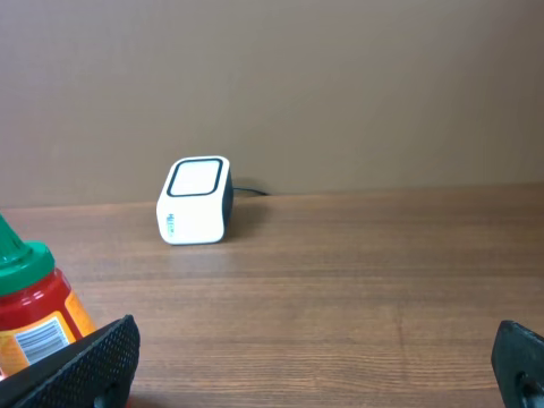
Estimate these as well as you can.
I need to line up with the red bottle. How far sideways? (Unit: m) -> 0.160 m left
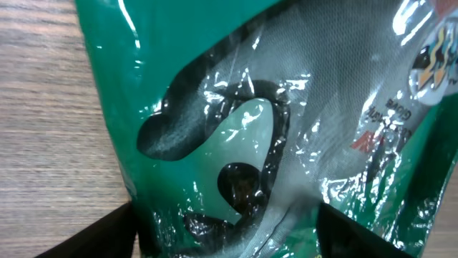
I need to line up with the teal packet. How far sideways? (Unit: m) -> 0.018 m right
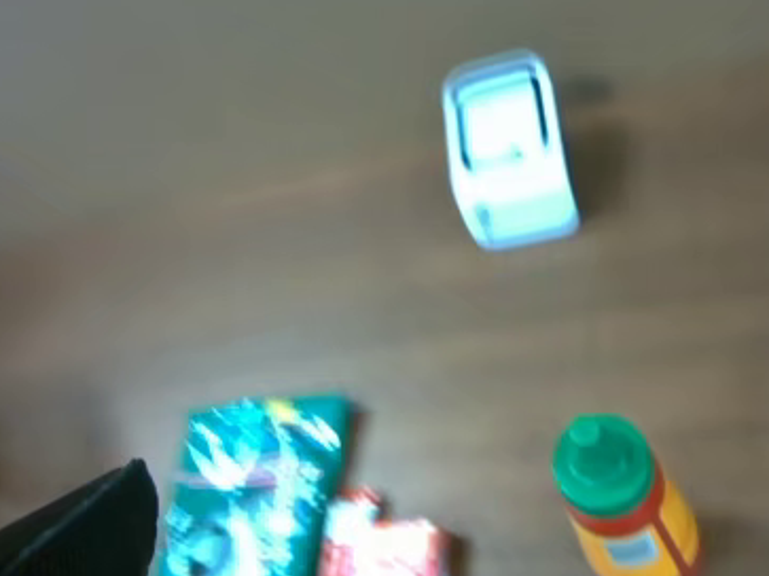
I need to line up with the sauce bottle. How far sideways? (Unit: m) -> 0.059 m right
